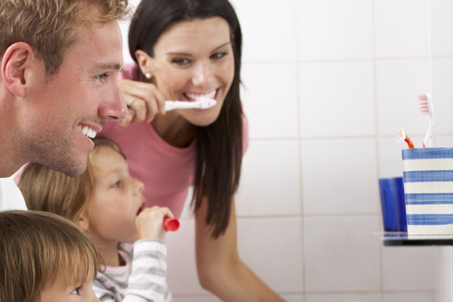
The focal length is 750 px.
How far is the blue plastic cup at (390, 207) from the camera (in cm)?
180.2
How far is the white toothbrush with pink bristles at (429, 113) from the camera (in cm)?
112.3
